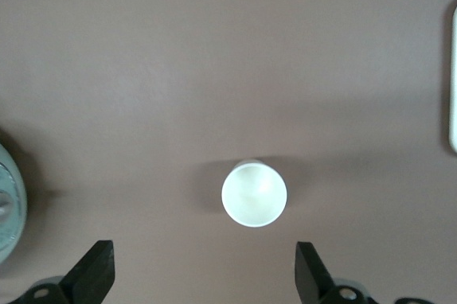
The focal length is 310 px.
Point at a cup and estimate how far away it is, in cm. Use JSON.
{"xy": [254, 191], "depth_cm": 39.8}
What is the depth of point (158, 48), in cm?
42.7
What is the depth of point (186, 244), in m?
0.468
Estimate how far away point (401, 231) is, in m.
0.453
